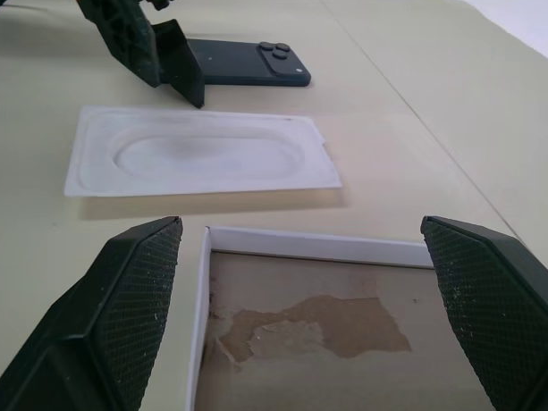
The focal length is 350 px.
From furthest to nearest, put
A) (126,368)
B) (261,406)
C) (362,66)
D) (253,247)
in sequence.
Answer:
1. (362,66)
2. (253,247)
3. (261,406)
4. (126,368)

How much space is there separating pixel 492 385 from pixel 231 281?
142mm

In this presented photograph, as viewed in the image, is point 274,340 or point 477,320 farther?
point 274,340

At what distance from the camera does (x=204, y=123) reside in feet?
0.94

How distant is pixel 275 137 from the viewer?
0.963ft

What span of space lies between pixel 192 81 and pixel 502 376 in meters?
0.27

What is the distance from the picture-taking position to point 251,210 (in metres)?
0.23

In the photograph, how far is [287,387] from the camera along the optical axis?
0.16m

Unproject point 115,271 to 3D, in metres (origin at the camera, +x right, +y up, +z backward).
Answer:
(-0.029, -0.012, -0.065)

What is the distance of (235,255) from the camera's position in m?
0.21

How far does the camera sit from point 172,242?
0.09m

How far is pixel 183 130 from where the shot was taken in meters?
0.28

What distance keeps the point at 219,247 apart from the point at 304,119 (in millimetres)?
165

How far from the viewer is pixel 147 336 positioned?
73 mm

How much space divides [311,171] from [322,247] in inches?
2.98

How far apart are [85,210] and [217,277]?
90mm

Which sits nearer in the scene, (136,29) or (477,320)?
(477,320)

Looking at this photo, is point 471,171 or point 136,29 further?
point 471,171

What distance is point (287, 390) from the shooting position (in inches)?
6.42

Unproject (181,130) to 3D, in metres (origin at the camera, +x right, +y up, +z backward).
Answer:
(-0.073, 0.059, -0.276)

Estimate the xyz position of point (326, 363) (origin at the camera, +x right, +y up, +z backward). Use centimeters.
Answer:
(2.6, -7.9, -17.6)

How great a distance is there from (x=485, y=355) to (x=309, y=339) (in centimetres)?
12.0

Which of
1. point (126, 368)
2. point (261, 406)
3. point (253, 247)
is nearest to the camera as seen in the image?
point (126, 368)
